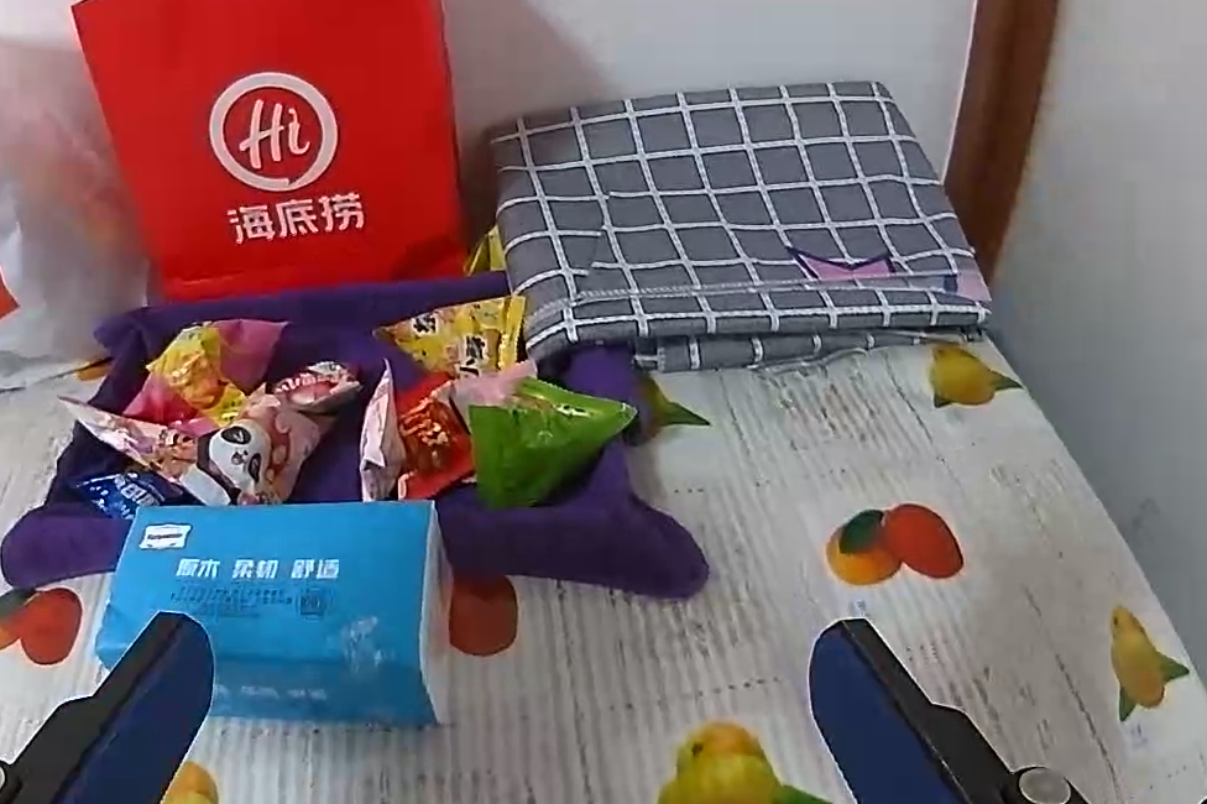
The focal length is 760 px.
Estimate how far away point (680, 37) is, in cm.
53.4
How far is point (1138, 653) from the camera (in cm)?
28.9
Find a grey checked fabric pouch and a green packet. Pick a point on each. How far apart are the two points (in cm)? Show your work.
Grey checked fabric pouch: at (727, 224), depth ≈ 51.1 cm
Green packet: at (528, 442), depth ≈ 37.4 cm
Difference across the image ≈ 20.5 cm
Depth difference = 51.1 - 37.4 = 13.7 cm
Straight-line distance = √(difference across the image² + depth difference²) = √(20.5² + 13.7²) = 24.7 cm
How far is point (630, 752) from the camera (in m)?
0.306
